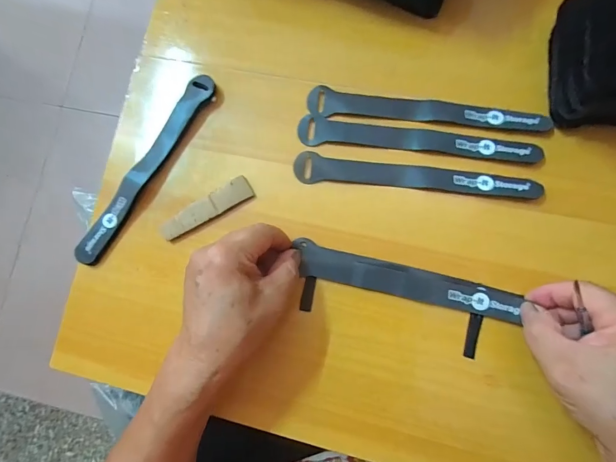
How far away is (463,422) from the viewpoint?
276 millimetres

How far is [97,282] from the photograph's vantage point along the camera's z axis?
321mm

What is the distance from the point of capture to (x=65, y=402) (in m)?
0.856

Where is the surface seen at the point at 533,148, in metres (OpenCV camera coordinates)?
(0.181, -0.066, 0.286)

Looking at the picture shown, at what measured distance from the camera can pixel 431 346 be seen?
283 millimetres

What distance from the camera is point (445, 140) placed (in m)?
0.296

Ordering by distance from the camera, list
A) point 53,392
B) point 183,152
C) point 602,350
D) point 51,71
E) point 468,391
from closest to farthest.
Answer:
1. point 602,350
2. point 468,391
3. point 183,152
4. point 53,392
5. point 51,71

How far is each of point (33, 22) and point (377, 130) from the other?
1692mm

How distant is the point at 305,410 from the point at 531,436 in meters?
0.171

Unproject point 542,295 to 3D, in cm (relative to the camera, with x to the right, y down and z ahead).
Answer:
(16.9, 4.6, 25.9)

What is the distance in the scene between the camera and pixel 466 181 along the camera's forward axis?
289 millimetres

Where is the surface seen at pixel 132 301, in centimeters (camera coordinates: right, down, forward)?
(-15.6, 6.3, 31.9)

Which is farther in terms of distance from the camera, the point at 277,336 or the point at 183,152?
the point at 183,152

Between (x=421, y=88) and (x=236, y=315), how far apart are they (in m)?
0.258

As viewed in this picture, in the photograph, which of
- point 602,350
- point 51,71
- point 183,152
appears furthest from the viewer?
point 51,71

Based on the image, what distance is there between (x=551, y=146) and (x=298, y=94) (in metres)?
0.217

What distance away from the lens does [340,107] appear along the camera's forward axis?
311 millimetres

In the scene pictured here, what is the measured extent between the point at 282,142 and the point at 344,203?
0.080 meters

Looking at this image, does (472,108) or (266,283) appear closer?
(266,283)

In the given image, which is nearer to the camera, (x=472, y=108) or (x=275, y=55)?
(x=472, y=108)

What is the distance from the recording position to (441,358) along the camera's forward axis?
0.924 ft

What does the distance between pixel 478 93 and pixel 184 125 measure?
0.262 m

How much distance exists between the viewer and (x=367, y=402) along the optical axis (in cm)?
28.4
